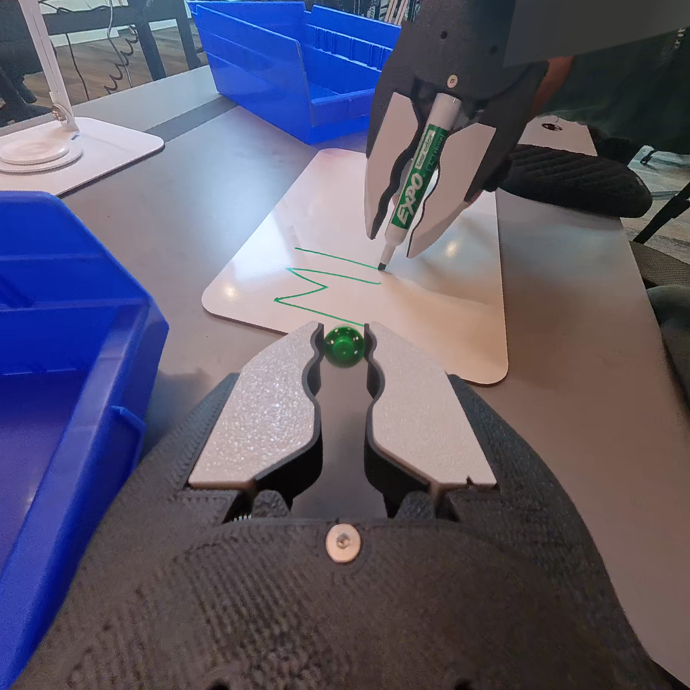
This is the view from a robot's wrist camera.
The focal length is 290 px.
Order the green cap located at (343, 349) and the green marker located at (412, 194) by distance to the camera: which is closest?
the green cap
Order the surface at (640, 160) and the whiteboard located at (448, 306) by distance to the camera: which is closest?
the whiteboard located at (448, 306)
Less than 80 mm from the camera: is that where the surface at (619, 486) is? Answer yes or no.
no
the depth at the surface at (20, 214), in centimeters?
roughly 11.3 cm
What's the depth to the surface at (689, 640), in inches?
roughly 4.9 in
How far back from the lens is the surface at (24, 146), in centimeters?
roughly 31.8 cm
